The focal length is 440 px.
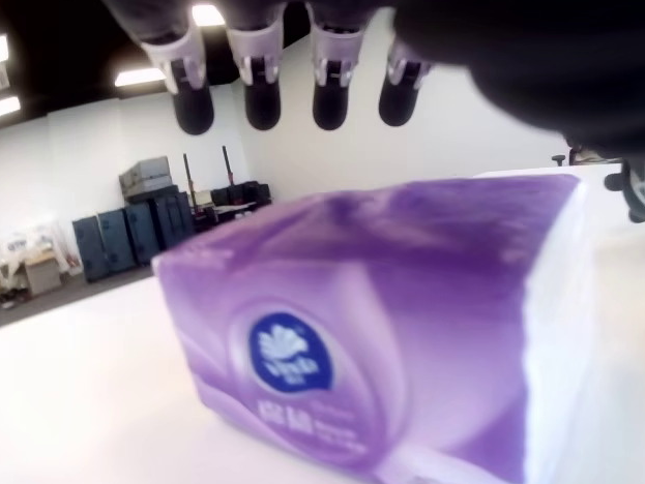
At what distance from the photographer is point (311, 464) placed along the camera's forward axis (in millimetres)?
127

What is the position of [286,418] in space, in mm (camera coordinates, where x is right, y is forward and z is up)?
(-11, 121, -53)

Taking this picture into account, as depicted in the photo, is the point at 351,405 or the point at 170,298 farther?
the point at 170,298

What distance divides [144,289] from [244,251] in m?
0.383

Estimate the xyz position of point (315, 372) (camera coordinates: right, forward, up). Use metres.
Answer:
(-0.002, 0.105, -0.033)

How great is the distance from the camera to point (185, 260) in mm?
135

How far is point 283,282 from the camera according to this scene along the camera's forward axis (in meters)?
0.103

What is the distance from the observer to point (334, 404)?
104 millimetres

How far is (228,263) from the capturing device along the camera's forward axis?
11.9 cm

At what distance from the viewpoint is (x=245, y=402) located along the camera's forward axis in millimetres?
133

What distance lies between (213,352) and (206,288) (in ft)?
0.077

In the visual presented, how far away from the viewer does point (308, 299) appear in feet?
0.325

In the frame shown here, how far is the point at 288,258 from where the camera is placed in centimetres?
10.3

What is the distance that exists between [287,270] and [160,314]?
27.7 cm
